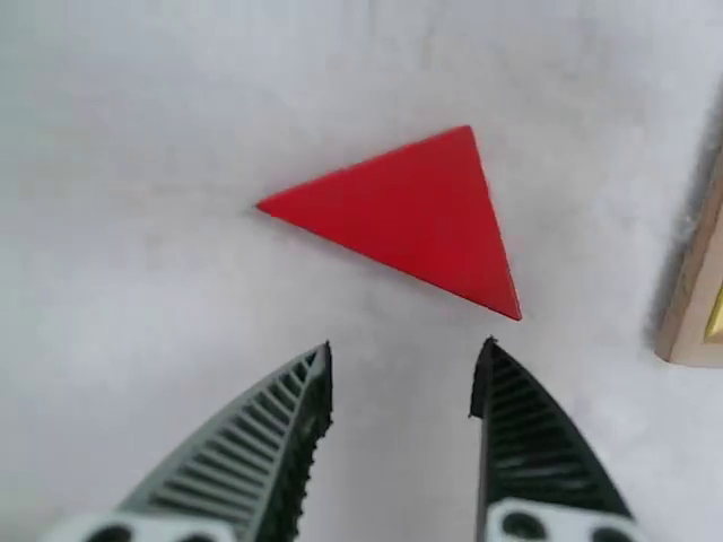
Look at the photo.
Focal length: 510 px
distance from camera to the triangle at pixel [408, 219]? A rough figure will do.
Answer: 0.16 m
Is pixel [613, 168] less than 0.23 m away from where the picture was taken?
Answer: yep
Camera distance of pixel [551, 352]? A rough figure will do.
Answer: 0.18 m
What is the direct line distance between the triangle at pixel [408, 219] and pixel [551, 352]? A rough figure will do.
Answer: 0.07 m
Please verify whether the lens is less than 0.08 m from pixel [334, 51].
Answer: nope
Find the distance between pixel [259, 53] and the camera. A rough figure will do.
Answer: 0.15 m
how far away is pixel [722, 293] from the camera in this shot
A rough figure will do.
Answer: 0.17 m
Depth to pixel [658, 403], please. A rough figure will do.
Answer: 0.18 m
